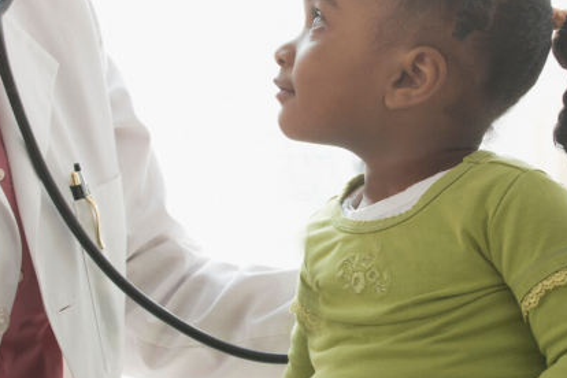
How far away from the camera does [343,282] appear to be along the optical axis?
107 centimetres

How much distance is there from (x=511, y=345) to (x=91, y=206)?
553 millimetres

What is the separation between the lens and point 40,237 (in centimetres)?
122

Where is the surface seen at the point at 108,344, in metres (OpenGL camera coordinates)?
(-0.22, -0.20, -1.32)

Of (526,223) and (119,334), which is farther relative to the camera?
(119,334)

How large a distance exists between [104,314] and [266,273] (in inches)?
9.1

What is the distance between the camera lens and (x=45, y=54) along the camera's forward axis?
1361mm

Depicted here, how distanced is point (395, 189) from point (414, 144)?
52mm

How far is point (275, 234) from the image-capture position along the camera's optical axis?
278cm

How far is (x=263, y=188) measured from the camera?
276 cm

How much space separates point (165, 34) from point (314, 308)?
1.63 meters

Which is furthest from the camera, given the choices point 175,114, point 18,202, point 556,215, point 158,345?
point 175,114

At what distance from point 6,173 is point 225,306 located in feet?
1.13

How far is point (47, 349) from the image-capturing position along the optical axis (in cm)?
126

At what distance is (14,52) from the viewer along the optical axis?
1.31 metres

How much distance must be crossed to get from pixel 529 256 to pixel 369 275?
17cm

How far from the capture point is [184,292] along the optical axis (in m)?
1.46

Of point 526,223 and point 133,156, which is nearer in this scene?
point 526,223

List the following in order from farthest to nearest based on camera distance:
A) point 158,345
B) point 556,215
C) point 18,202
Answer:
point 158,345
point 18,202
point 556,215

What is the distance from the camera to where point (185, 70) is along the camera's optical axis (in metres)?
2.65

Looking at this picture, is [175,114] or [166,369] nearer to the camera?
[166,369]

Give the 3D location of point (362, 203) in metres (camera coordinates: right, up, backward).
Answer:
(0.09, -0.02, -1.15)

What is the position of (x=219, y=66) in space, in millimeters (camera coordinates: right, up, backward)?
(-162, 311, -2693)
